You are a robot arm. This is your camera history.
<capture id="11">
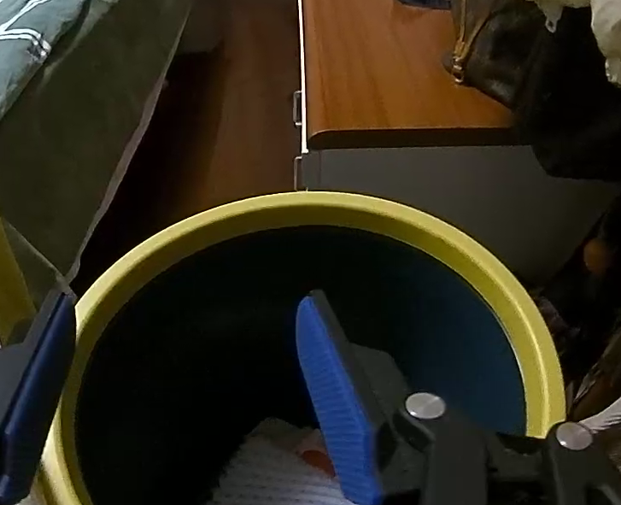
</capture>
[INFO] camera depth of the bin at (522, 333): 23.8 cm
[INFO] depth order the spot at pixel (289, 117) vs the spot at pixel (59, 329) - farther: the spot at pixel (289, 117)
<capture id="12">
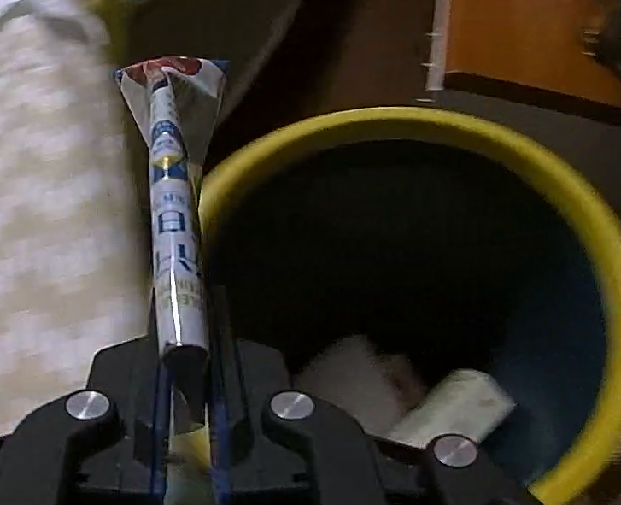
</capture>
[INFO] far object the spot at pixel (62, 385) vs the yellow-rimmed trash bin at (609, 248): the yellow-rimmed trash bin at (609, 248)
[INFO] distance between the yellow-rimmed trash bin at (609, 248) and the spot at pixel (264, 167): 19.2 cm
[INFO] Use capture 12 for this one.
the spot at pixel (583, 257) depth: 26.1 cm
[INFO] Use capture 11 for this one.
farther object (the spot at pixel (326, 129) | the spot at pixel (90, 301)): the spot at pixel (326, 129)
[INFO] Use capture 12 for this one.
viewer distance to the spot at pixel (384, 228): 33.5 cm
